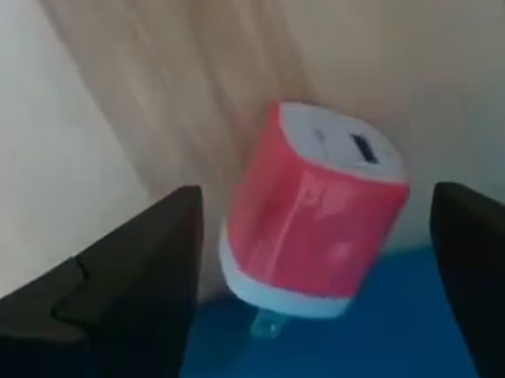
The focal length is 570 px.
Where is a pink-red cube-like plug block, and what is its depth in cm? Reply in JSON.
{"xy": [314, 211], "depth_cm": 10.5}
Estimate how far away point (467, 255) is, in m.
0.091
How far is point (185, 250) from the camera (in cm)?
8.9
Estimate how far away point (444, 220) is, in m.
0.101
